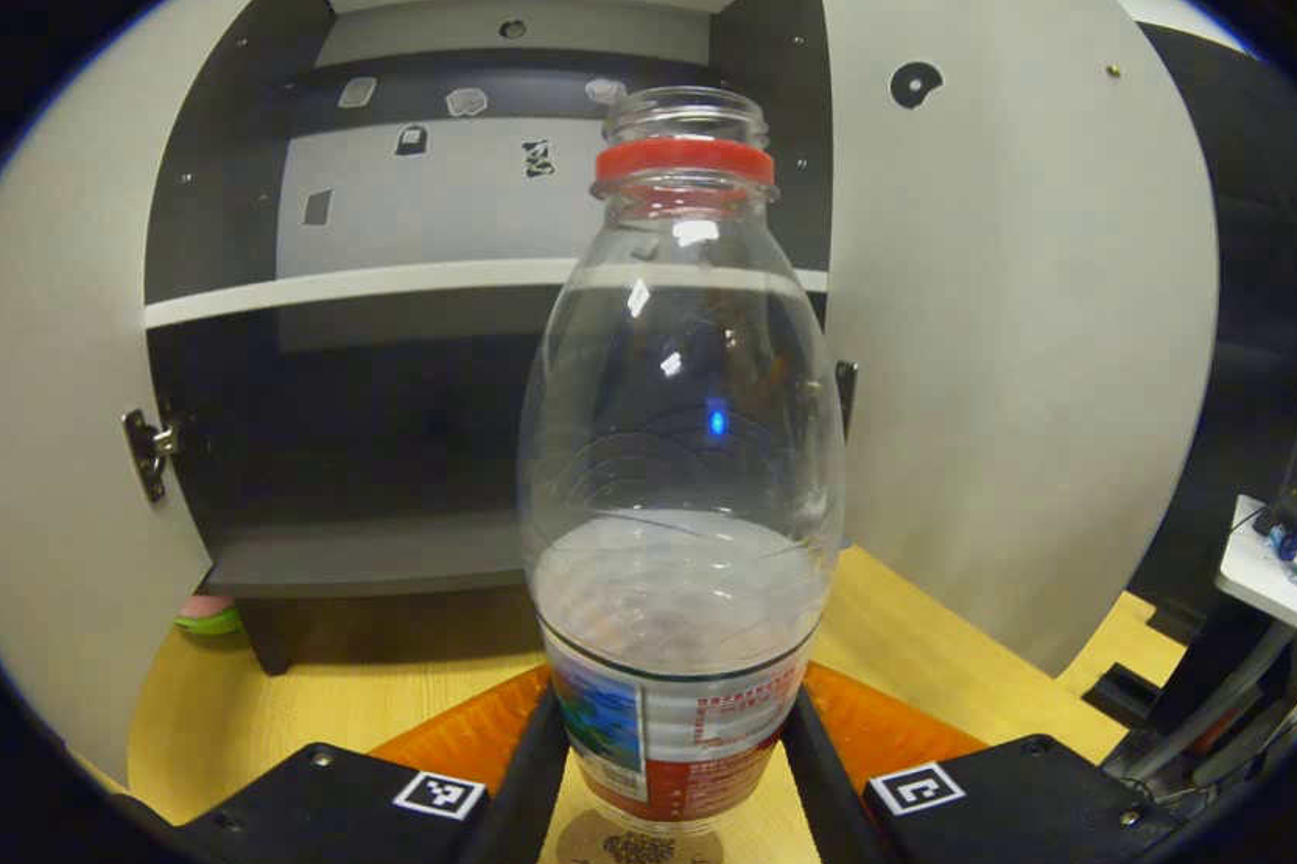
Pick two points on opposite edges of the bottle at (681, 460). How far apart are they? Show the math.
Physical size ~ 5.7 cm
Opposite edges: (519, 460), (841, 460)
Size in pixels = 841 - 519 = 322 px
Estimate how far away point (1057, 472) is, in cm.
18.0
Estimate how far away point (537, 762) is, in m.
0.088
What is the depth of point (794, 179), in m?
0.357
